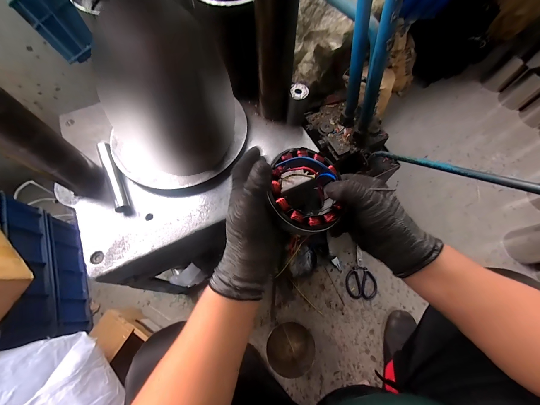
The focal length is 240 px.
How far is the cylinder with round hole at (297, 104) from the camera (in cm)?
48.0
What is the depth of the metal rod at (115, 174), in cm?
44.4
